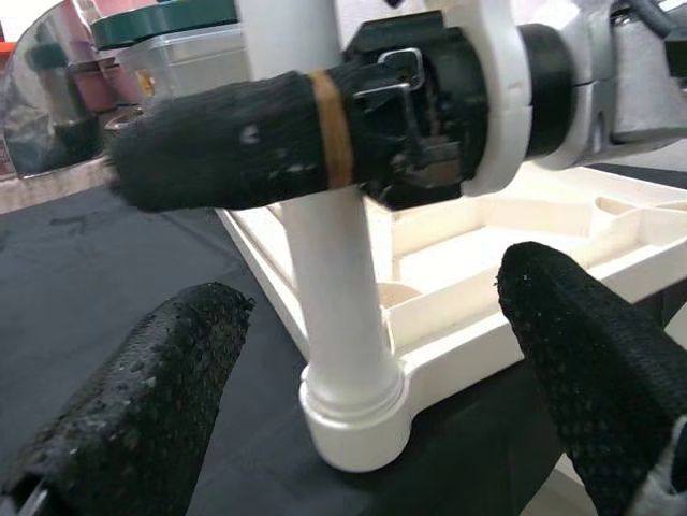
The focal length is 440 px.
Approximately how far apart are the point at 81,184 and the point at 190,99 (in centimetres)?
105.0

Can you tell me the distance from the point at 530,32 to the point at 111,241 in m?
0.501

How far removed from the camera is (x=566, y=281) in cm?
7.7

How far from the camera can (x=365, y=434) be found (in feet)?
0.628

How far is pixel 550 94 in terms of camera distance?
0.128 meters

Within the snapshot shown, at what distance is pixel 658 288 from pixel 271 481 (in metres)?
0.250

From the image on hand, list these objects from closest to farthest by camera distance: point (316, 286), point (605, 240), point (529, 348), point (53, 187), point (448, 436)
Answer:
point (529, 348) < point (316, 286) < point (448, 436) < point (605, 240) < point (53, 187)

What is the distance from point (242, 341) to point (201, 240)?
400 mm

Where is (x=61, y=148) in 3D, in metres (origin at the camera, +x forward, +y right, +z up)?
(0.974, -0.629, 0.230)

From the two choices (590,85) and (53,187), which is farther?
(53,187)

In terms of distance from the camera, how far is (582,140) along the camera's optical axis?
0.446 ft

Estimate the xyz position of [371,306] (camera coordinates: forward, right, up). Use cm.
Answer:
(18.1, 1.1, -2.2)

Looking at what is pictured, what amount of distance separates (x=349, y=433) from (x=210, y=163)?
5.47 inches

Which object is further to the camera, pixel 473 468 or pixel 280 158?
pixel 473 468

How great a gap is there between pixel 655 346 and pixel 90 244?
55.9 cm

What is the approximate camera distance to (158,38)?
2.504 feet

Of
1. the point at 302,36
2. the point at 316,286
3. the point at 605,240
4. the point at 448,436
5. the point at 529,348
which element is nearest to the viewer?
the point at 529,348

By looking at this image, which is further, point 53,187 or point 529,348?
point 53,187

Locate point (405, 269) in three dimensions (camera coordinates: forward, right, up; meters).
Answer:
(0.354, 0.048, -0.013)

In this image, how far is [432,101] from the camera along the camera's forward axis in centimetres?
11.5

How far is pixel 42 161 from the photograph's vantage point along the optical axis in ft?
3.100

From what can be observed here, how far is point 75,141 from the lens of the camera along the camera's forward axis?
3.305 ft

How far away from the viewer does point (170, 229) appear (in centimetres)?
51.4
